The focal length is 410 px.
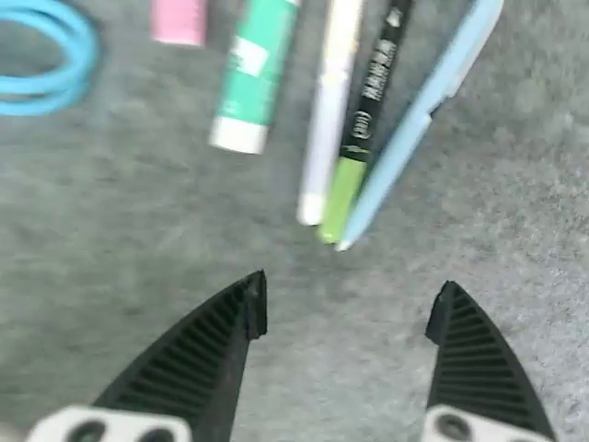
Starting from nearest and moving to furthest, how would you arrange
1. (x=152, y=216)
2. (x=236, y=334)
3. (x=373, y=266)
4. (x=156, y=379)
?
(x=156, y=379)
(x=236, y=334)
(x=152, y=216)
(x=373, y=266)

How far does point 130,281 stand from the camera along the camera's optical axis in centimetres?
20.0

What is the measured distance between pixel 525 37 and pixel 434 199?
8.8 cm

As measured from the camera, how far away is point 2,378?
0.659 feet

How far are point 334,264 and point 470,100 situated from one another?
0.106 m

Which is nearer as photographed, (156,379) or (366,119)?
(156,379)

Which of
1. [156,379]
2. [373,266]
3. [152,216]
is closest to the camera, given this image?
[156,379]

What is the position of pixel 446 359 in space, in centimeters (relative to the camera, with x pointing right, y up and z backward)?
(3.3, -3.1, -9.5)

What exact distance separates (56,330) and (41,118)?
0.099 meters

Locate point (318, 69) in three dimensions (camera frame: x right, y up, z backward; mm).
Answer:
(7, 69, -189)

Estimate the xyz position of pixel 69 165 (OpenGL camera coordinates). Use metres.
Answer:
(-0.101, 0.024, -0.181)

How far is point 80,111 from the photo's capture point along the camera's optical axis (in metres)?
0.176

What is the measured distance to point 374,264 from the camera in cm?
22.2

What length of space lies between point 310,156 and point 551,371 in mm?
210

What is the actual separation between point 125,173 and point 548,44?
8.28 inches

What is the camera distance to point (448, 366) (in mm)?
93

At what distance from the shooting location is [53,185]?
182mm

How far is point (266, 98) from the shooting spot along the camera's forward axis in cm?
17.1

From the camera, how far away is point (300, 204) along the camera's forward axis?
20.5cm

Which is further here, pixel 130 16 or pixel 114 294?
pixel 114 294

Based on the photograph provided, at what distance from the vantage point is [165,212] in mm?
194

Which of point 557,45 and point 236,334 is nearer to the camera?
point 236,334

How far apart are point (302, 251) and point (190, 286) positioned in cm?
5.8
